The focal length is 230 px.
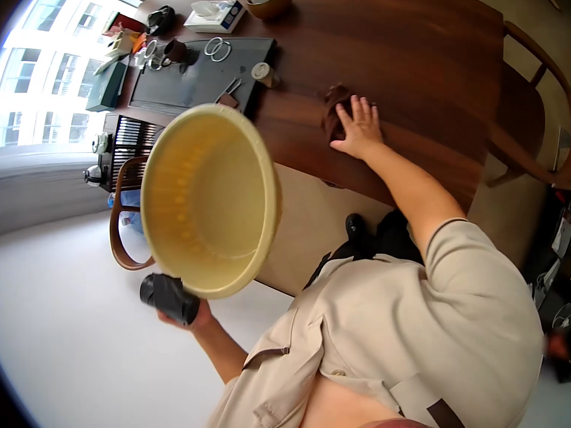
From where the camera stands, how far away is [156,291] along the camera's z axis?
0.335 meters

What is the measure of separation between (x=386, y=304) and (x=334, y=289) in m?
0.098

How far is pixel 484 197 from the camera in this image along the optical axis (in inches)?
37.64

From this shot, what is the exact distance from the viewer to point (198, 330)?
396 mm

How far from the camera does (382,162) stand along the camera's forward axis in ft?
1.362

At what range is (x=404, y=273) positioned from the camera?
24.8cm

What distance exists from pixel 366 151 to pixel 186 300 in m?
0.457

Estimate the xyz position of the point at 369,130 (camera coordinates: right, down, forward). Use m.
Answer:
(0.192, -0.196, 0.484)

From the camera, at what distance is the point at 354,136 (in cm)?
48.6

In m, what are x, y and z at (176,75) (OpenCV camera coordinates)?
(-0.462, -0.543, 0.727)

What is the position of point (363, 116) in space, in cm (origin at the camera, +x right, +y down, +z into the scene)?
(18.4, -23.6, 49.4)

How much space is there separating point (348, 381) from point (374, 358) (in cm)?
3.5

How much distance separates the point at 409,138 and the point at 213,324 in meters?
0.604

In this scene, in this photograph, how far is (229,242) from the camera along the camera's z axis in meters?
0.540

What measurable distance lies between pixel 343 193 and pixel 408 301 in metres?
1.214

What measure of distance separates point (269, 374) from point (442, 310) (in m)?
0.204

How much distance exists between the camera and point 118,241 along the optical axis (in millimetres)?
1230

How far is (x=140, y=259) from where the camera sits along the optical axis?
1.216 metres
